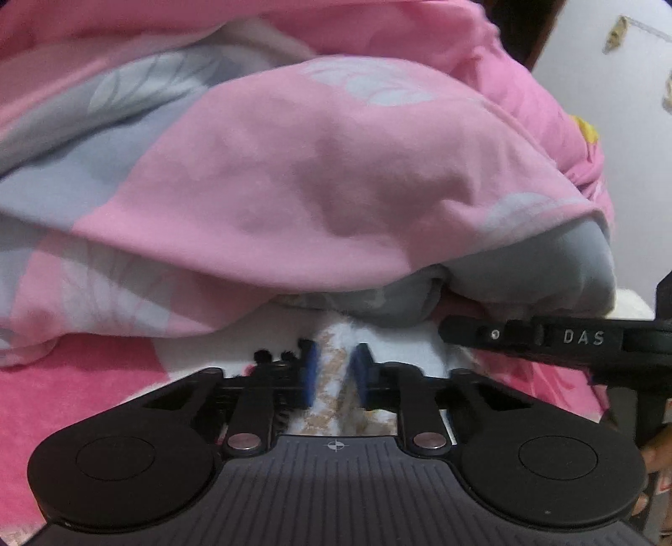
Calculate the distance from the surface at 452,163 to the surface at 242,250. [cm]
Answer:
~9.6 cm
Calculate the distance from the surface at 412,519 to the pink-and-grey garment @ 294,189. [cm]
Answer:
~10.6 cm
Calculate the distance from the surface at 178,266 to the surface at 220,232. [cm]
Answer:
~2.0 cm
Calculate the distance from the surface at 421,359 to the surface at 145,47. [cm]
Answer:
~24.0 cm
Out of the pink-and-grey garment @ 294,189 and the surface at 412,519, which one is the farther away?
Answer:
the pink-and-grey garment @ 294,189
